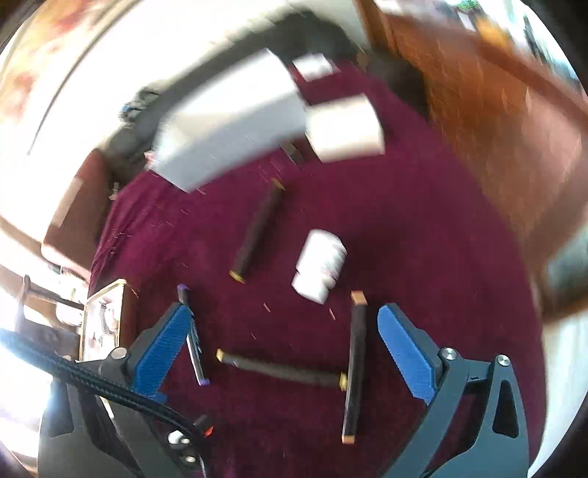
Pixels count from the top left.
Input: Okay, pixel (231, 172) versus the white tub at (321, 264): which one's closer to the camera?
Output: It looks like the white tub at (321, 264) is nearer.
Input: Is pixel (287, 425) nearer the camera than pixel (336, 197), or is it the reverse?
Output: The closer one is pixel (287, 425).
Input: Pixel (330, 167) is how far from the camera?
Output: Somewhere near 13.1 inches.
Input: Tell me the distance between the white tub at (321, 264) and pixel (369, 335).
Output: About 3.7 inches.
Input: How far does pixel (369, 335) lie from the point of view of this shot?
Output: That's 8.5 inches.
